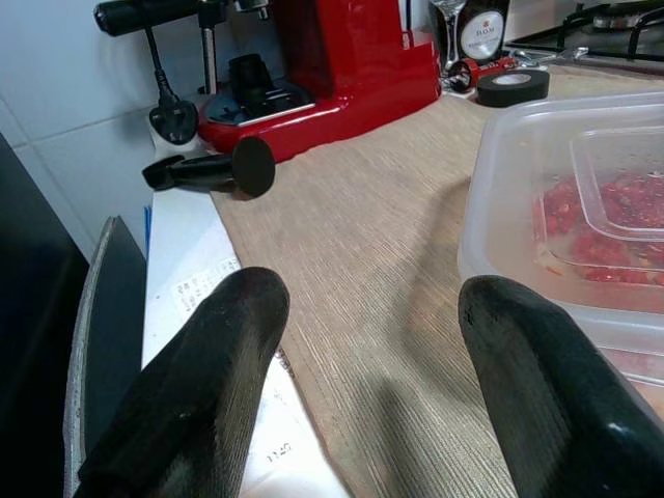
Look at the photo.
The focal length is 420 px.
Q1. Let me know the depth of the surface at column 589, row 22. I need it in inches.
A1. Around 20.6in.

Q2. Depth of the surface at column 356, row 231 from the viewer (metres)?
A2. Around 0.270m.

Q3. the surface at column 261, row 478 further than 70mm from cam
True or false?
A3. True.

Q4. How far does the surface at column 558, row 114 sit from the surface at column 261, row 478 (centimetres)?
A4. Around 22.8cm.

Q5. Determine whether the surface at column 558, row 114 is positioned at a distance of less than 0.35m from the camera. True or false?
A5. True.

